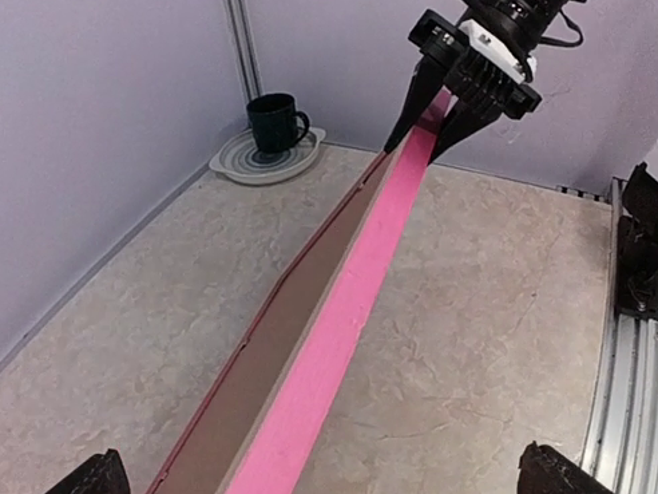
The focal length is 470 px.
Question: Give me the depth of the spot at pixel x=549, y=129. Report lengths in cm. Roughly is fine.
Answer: 73

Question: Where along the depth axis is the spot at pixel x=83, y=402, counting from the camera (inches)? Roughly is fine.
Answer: 20

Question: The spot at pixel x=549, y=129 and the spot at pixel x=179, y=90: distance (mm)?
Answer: 655

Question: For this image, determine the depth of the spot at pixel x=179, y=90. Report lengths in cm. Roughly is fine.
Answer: 80

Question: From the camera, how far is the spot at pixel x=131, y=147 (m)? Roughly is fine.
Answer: 0.73

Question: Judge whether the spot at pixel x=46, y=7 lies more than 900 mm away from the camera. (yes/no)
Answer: No

